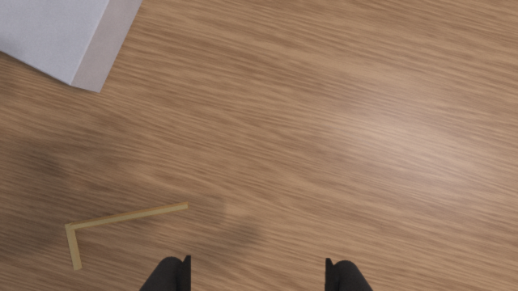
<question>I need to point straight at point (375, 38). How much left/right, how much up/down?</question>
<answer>75 millimeters to the right and 115 millimeters up, then it's aligned.</answer>
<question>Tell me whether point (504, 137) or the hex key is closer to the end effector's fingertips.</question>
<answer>The hex key sits closer.</answer>
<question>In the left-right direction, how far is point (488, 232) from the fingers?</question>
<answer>148 millimeters to the right, roughly.</answer>
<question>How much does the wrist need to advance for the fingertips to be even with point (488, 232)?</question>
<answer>Around 80 millimeters forward.</answer>
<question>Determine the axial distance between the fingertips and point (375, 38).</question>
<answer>Roughly 86 millimeters ahead of the tips.</answer>
